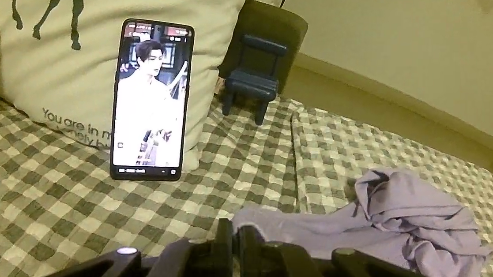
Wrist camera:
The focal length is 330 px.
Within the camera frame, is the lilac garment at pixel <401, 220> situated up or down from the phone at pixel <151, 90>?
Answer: down
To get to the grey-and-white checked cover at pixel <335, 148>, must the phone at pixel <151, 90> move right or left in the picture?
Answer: right
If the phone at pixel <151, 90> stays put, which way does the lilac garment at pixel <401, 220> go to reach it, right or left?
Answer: left
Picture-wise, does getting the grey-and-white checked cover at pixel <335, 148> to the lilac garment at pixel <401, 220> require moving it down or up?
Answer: down
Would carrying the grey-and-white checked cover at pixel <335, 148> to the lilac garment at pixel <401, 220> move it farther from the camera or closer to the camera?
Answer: closer
